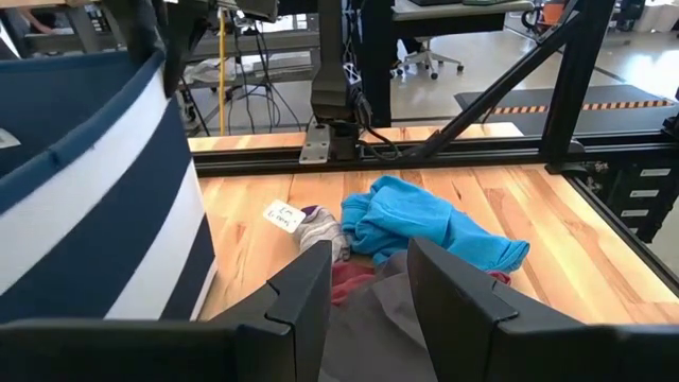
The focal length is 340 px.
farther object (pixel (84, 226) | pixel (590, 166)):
Pixel (590, 166).
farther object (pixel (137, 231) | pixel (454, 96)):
Pixel (454, 96).
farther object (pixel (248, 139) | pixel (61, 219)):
Pixel (248, 139).
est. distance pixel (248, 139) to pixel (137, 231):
22 inches.
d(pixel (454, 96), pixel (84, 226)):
128 inches.
